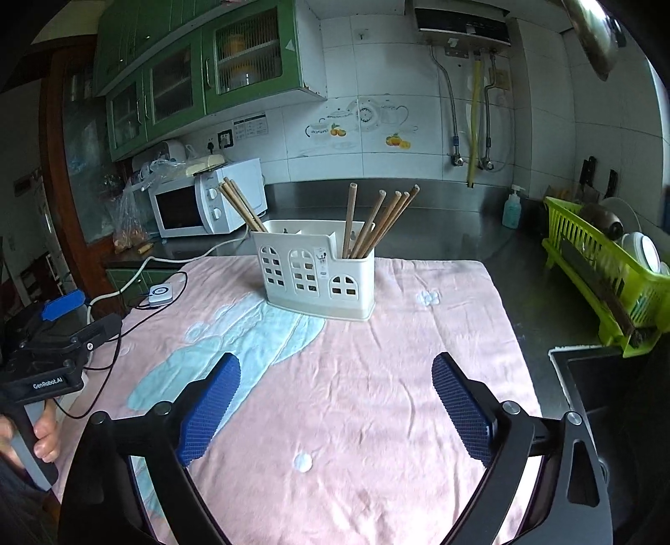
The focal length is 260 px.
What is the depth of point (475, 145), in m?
0.801
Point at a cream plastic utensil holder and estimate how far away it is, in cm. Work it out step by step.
Location: (308, 277)
Edge pixels: (312, 315), (314, 220)
Apparent size = sqrt((314 - 312)^2 + (315 - 220)^2) = 95 px
Physical size ≈ 15.8 cm
Distance = focal length * physical size / apparent size = 260 * 15.8 / 95 = 43.2 cm
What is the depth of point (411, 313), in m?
0.413
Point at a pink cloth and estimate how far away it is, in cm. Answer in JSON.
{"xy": [394, 476], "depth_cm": 19.9}
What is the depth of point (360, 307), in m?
0.399
